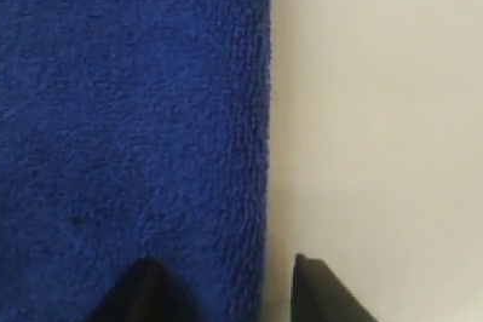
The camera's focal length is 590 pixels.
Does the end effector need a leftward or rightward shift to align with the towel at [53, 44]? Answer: Left
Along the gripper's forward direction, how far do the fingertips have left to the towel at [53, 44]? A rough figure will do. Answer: 2 cm
